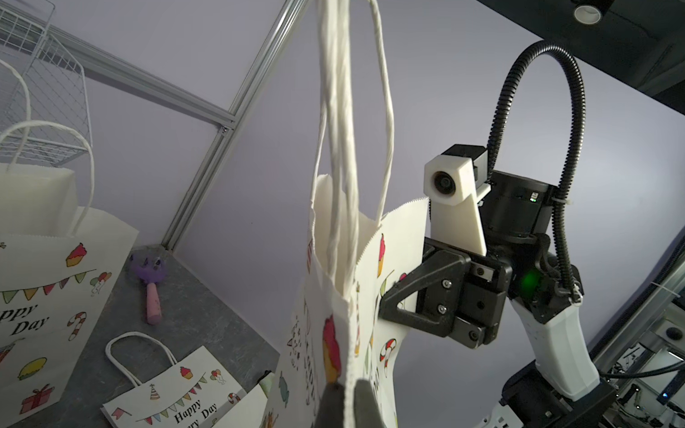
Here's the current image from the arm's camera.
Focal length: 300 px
The camera is separated from the spot at pixel <423, 310> by 23.3 centimeters.
Looking through the camera, the spot at pixel <621, 128> is about 65.1 centimeters away.
Comparing the spot at pixel <58, 407> and the spot at pixel <269, 363>, the smaller distance from the camera belongs to the spot at pixel <58, 407>.
